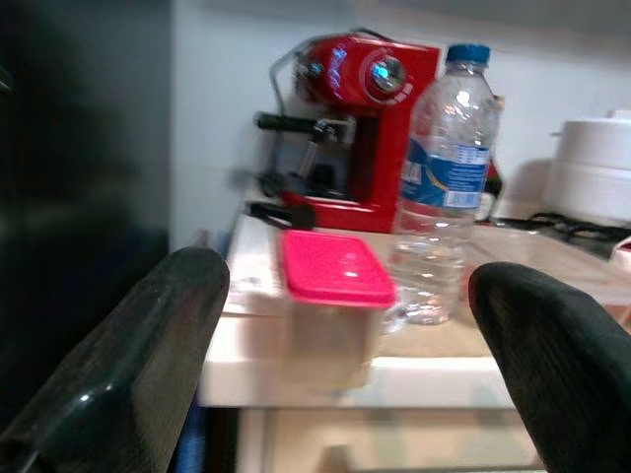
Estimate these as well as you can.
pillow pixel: no pillow in this image
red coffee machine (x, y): x=359, y=127
